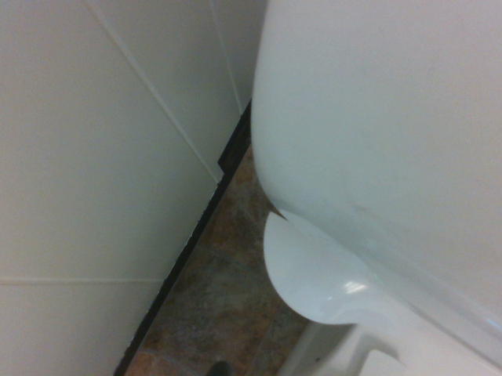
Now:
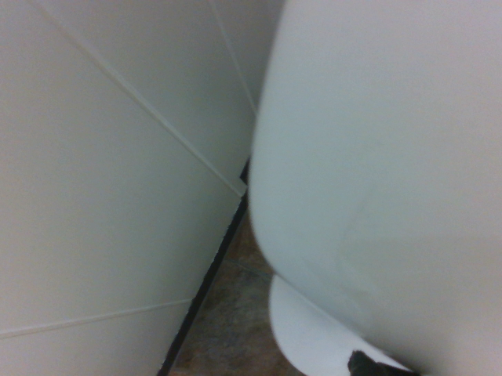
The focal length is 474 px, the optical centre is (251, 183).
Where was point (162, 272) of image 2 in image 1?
[137, 246]
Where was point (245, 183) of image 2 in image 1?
[223, 169]
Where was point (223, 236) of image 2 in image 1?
[198, 220]
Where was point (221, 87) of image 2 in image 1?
[206, 66]
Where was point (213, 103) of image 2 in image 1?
[197, 81]
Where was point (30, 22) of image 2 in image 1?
out of view
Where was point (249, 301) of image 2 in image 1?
[220, 287]
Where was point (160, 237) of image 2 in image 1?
[137, 210]
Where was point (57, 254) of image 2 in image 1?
[38, 209]
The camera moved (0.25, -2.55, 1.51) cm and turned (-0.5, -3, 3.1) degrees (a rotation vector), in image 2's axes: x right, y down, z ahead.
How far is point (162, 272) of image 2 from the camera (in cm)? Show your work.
In image 1: (137, 246)
Lens distortion: small
With the camera's turn undone = (137, 246) rotated by (0.5, 3, -3.1) degrees = (166, 246)
Shift in y = 246 - 272 = -26 px
Pixels from centre = 246 - 183 = 63 px
Depth = (focal length · move down - pixels from centre · move ahead) / shift = (474 · (-2.55) - 63 · 1.51) / (-26) = (-1208.7 - 95.13) / (-26) = -1303.83 / (-26) = 50.1 cm
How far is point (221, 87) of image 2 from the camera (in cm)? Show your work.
In image 1: (206, 66)
Lens distortion: small
With the camera's turn undone = (206, 66) rotated by (0.5, 3, -3.1) degrees = (225, 64)
Shift in y = 64 - 87 = -23 px
Pixels from centre = 64 - 183 = -119 px
Depth = (focal length · move down - pixels from centre · move ahead) / shift = (474 · (-2.55) - (-119) · 1.51) / (-23) = (-1208.7 - (-179.69)) / (-23) = -1029.01 / (-23) = 44.7 cm
